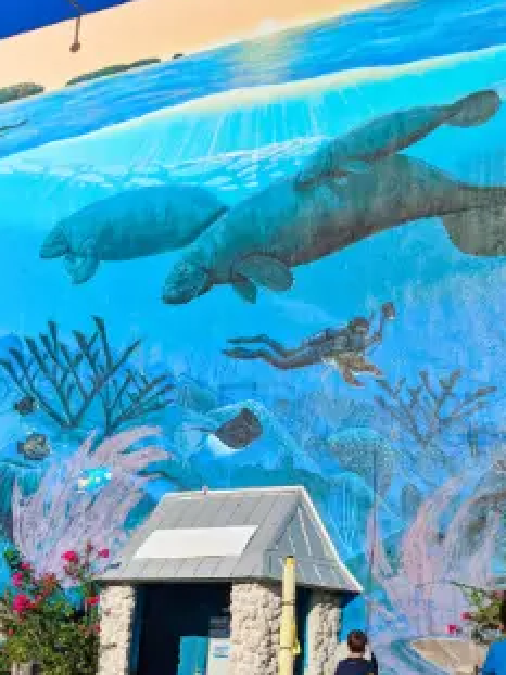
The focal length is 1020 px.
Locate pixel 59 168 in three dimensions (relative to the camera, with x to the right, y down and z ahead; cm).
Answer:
(-447, -389, 2428)

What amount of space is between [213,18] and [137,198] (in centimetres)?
440

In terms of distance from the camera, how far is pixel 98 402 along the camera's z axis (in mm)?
20674

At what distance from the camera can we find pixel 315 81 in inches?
835

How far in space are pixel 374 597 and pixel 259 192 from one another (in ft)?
28.3

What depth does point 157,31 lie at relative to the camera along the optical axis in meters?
24.1

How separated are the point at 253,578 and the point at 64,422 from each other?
6.81 m

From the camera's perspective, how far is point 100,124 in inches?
950

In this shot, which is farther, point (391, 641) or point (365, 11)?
point (365, 11)

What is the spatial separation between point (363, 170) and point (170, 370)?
5.37 metres

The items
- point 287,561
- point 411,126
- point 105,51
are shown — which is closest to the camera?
point 287,561

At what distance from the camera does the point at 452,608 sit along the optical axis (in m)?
15.5

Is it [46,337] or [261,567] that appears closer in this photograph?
[261,567]

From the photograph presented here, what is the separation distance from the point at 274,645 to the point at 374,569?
2116mm

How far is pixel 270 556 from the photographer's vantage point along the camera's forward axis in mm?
16081

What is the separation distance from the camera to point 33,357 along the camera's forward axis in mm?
22160

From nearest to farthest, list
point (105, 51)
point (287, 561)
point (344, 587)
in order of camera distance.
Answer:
1. point (287, 561)
2. point (344, 587)
3. point (105, 51)

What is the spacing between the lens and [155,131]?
23217mm

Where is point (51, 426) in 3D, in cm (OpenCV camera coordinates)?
(-421, 187, 2124)

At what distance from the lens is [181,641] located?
713 inches

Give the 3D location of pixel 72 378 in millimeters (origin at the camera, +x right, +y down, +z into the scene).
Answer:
(-3751, 875, 21326)

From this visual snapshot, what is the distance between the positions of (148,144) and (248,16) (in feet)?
11.4
